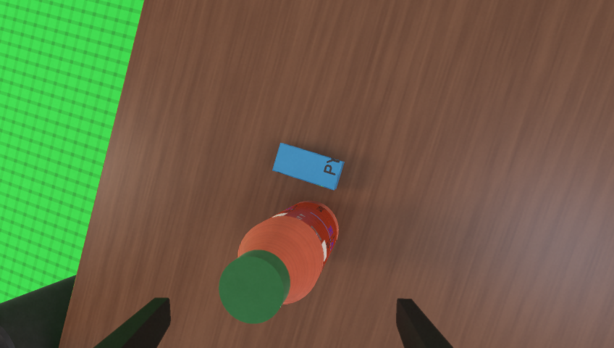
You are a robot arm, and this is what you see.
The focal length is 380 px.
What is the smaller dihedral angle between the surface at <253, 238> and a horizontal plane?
70°

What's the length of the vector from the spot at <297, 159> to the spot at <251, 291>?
5.7 in

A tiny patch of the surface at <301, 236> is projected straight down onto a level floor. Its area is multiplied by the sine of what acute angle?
20°

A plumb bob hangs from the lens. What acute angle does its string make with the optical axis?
10°

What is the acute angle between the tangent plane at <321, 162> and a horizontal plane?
0°

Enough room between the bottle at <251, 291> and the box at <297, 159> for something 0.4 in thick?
Yep

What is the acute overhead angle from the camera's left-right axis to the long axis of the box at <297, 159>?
17°

